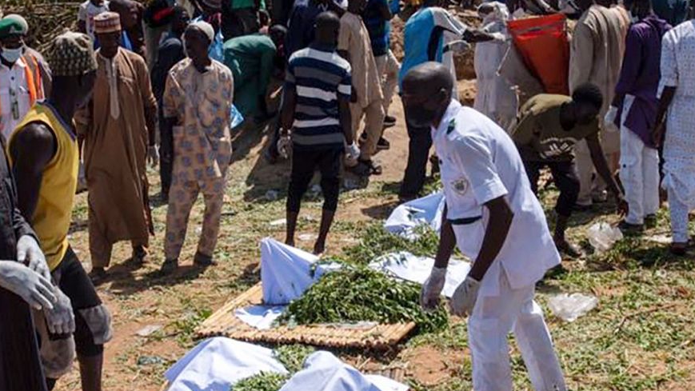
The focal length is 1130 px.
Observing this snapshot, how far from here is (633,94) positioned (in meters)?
8.31

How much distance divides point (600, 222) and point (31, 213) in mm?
5038

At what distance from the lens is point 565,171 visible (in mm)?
7580

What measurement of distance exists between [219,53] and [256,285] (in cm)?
390

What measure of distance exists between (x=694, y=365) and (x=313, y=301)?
2.19m

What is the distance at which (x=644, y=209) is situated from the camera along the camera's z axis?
28.0ft

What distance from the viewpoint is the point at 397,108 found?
12.6 meters

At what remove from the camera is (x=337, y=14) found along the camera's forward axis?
9.81 m

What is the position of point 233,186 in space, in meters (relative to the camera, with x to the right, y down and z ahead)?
(-1.09, -0.08, 10.71)

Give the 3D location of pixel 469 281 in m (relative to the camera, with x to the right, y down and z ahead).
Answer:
(0.50, 0.35, 4.65)

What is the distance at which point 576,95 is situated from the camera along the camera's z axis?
739cm

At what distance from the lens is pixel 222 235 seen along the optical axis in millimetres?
9150

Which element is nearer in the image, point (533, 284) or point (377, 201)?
point (533, 284)

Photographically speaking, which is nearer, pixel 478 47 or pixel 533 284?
pixel 533 284

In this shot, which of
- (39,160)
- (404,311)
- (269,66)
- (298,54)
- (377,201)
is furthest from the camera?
(269,66)

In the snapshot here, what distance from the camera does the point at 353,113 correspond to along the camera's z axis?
10170 millimetres

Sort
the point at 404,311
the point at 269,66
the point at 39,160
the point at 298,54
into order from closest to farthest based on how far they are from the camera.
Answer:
the point at 39,160 → the point at 404,311 → the point at 298,54 → the point at 269,66

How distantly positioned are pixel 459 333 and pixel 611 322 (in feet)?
2.96

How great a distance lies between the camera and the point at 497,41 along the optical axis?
9080mm

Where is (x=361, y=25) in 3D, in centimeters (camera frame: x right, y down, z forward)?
(12, -149, 998)

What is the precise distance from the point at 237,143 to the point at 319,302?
16.8 ft

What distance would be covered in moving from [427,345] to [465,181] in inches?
77.5
